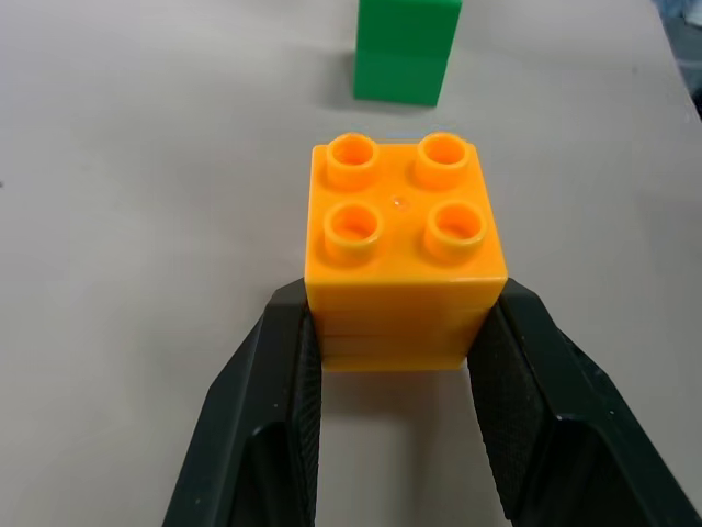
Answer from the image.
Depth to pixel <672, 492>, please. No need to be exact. 0.05 metres
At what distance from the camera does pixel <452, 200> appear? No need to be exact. 0.08 metres
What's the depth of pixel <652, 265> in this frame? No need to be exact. 0.12 metres
